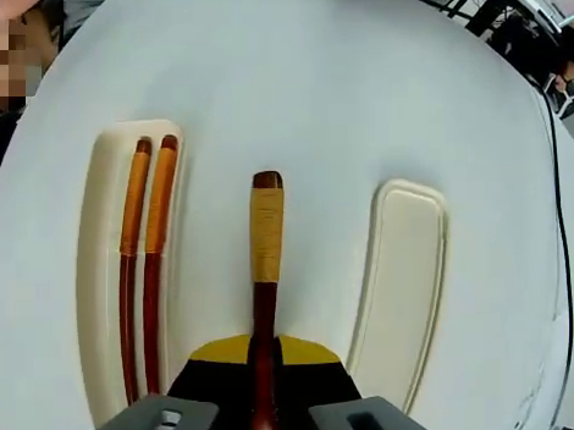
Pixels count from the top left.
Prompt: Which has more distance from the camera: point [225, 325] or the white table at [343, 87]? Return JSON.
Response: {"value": "white table at [343, 87]"}

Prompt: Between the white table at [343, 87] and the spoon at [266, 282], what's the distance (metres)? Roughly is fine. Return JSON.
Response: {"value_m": 0.13}

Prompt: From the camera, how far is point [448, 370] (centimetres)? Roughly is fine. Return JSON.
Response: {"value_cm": 13}

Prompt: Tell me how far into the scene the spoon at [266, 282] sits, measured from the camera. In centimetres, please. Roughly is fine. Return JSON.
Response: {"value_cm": 12}

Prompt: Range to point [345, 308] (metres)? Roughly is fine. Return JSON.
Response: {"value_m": 0.13}

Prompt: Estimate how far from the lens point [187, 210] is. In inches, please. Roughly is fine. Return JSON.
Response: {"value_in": 5}

